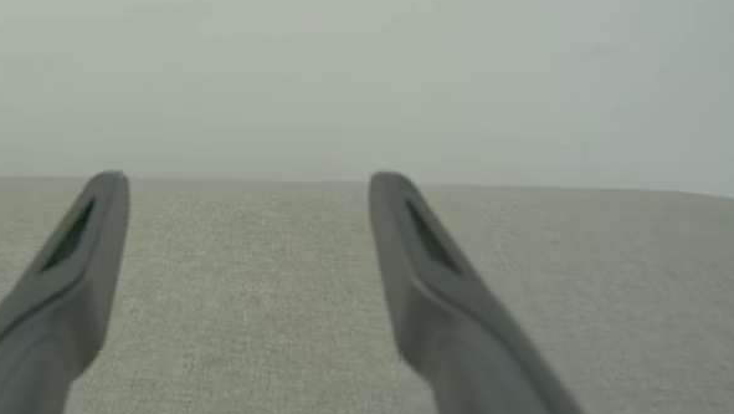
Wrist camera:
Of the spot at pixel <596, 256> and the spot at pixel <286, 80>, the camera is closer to the spot at pixel <596, 256>.
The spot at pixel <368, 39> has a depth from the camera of 62.3 cm.
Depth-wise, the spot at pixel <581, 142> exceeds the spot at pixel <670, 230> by 21.8 cm.
